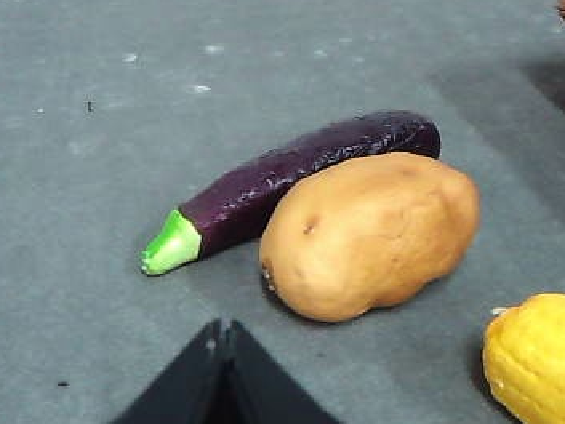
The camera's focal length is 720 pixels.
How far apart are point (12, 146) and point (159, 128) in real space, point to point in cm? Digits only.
9.1
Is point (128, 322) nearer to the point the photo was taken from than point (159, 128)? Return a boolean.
True
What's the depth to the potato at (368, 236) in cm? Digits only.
27.9
